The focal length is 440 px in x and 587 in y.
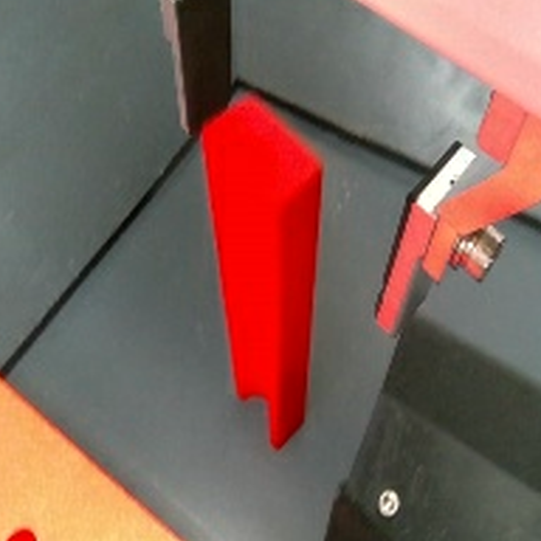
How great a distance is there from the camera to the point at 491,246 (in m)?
0.10

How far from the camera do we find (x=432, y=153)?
33.8 cm

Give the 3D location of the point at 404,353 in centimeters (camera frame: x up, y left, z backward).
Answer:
(-3.6, -7.6, -25.1)

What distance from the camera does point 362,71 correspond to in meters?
0.36

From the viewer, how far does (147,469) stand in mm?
248

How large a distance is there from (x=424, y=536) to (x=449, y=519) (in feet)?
0.05

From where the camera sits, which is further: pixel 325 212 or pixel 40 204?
pixel 325 212

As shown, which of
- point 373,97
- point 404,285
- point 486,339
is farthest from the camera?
point 373,97

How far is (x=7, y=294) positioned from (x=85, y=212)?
65 millimetres

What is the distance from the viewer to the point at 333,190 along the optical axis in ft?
1.13

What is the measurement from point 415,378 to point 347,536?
3.54 inches

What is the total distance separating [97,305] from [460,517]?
0.24 meters

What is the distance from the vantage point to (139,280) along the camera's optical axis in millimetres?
310

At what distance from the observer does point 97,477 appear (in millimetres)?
197

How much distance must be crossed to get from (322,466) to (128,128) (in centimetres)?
23.0

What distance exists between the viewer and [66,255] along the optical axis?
29.9 centimetres

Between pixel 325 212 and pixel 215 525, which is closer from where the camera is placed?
pixel 215 525

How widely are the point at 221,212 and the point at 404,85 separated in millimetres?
228

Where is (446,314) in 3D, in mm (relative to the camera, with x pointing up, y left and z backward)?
(-22, -116, -291)

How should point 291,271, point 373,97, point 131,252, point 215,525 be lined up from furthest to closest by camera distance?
point 373,97
point 131,252
point 215,525
point 291,271

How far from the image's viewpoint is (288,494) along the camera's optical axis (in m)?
0.24

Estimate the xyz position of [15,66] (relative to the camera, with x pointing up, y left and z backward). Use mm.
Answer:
(101, 167, -286)
